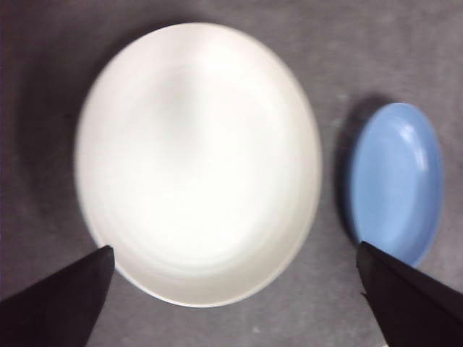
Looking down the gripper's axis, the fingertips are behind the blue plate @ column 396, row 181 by 0.279 metres.
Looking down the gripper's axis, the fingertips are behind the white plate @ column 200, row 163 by 0.138 metres.
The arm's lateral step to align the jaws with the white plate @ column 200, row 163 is 0.030 metres left.
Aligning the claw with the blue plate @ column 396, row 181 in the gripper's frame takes 0.198 metres right and 0.082 metres down.
